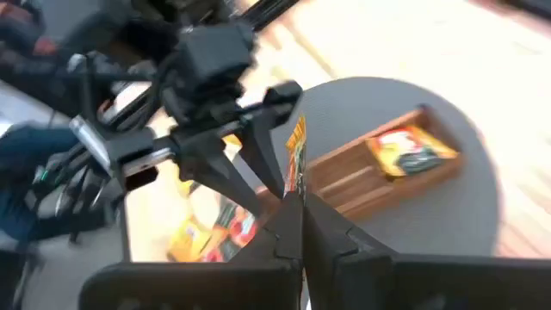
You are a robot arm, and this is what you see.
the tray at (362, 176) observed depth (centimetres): 37.0
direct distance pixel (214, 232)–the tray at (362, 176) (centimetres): 24.0
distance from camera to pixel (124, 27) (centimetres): 20.7
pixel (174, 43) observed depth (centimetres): 25.4
